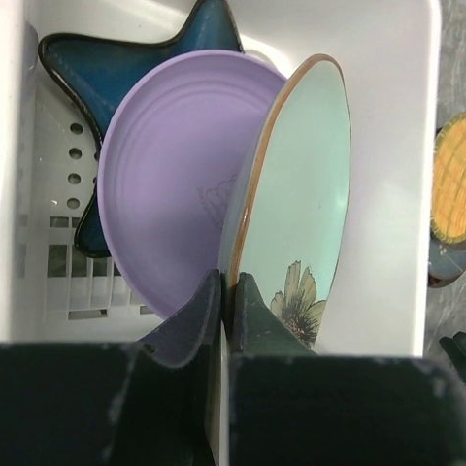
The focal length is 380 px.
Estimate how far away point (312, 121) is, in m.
0.194
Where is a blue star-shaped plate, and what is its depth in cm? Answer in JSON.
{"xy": [94, 70], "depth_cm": 25.8}
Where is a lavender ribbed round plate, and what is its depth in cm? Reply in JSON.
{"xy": [181, 135], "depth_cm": 25.7}
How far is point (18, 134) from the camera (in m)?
0.141
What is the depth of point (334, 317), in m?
0.334
